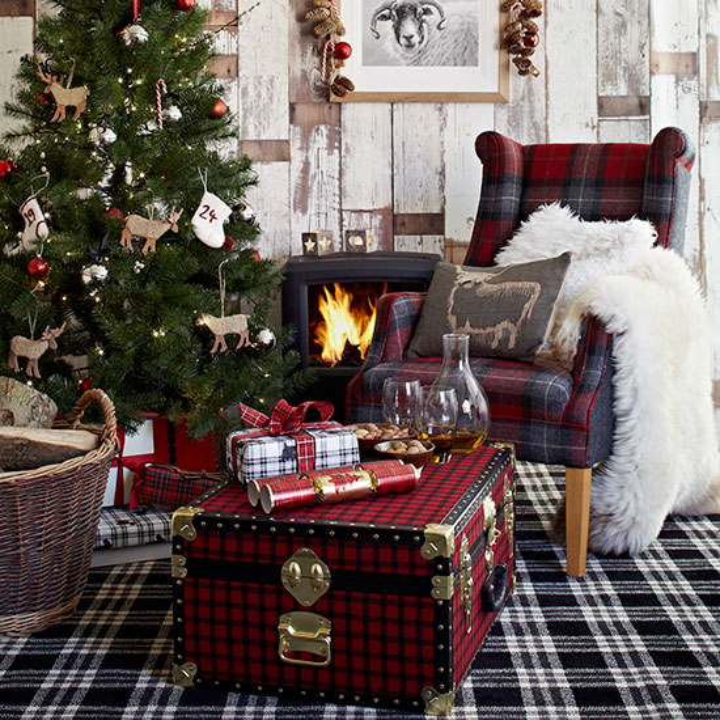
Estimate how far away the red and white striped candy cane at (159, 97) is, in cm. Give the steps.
Edge pixels: (161, 78), (161, 130)
Physical size ≈ 15.2 cm
Size in pixels = 130 - 78 = 52 px
Focal length ≈ 900 px
Depth = focal length * physical size / size in pixels = 900 * 15.2 / 52 = 263.1 cm
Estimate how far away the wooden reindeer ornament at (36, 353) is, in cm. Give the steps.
Edge pixels: (9, 367), (65, 324)
Physical size ≈ 20.0 cm
Size in pixels = sqrt((65 - 9)^2 + (367 - 324)^2) = 71 px
Depth = focal length * physical size / size in pixels = 900 * 20.0 / 71 = 253.5 cm
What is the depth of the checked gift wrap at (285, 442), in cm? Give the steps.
Edge pixels: (226, 457), (356, 435)
Physical size ≈ 25.6 cm
Size in pixels = sqrt((356 - 226)^2 + (457 - 435)^2) = 132 px
Depth = focal length * physical size / size in pixels = 900 * 25.6 / 132 = 174.5 cm
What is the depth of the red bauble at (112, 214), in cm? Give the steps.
Edge pixels: (104, 212), (124, 216)
Physical size ≈ 5.8 cm
Size in pixels = sqrt((124 - 104)^2 + (216 - 212)^2) = 20 px
Depth = focal length * physical size / size in pixels = 900 * 5.8 / 20 = 261.0 cm
